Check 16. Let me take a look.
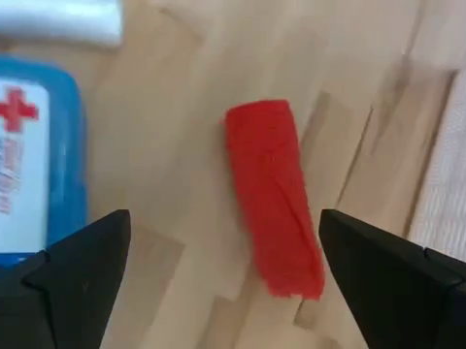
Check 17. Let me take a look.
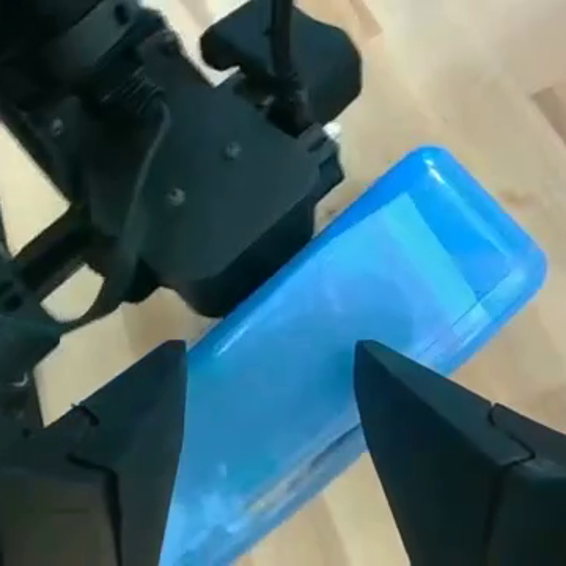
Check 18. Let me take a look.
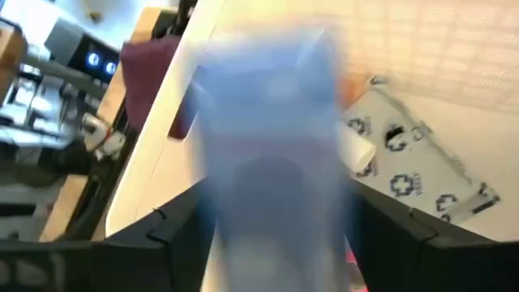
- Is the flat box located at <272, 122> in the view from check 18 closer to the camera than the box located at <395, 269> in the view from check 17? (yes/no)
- Yes.
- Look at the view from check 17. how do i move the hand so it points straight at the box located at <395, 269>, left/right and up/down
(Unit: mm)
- 27 mm to the right; 17 mm up.
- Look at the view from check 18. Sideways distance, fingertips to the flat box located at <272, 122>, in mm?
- 6 mm to the left.
